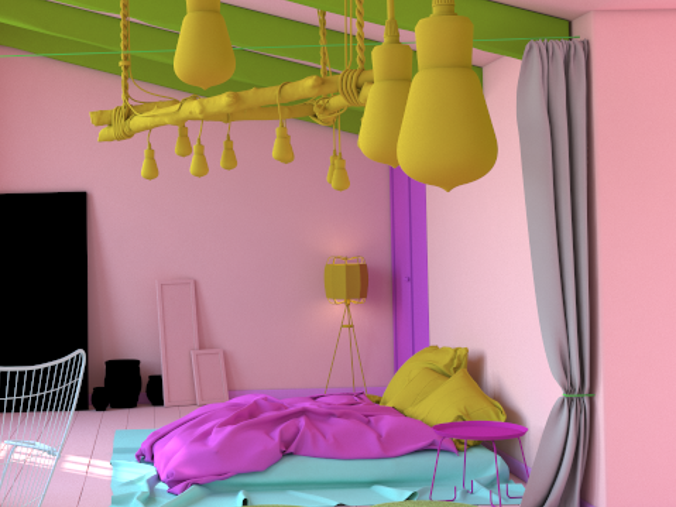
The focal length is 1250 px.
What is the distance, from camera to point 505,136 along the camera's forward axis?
8988 millimetres

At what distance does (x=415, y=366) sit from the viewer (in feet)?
32.6

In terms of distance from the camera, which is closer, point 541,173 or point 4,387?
point 541,173

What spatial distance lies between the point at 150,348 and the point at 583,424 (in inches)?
252

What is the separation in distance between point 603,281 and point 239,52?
4.90 m

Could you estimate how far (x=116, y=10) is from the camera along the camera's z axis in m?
9.13

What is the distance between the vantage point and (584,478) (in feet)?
24.9

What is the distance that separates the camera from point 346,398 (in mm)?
10012

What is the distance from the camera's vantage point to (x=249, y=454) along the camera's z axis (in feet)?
27.6

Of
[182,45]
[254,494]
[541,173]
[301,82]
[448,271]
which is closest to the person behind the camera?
[182,45]

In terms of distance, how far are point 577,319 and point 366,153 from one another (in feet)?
18.9

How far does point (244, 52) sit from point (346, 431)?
395 cm

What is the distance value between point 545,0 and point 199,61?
18.2 feet

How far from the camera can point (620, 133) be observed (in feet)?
23.8

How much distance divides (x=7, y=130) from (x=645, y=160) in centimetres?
742

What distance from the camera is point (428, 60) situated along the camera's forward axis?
1.28 metres

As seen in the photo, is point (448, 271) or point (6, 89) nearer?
point (448, 271)

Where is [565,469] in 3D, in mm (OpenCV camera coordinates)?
(1286, 1232, 7402)

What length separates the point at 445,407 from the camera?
8.96 m

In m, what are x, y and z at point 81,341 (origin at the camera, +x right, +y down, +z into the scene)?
(-2.58, 0.89, 12.44)

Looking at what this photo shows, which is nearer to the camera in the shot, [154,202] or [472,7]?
[472,7]

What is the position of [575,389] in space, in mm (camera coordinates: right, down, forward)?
(1345, 773, 7405)

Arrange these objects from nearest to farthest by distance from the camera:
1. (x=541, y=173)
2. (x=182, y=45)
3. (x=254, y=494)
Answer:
1. (x=182, y=45)
2. (x=541, y=173)
3. (x=254, y=494)
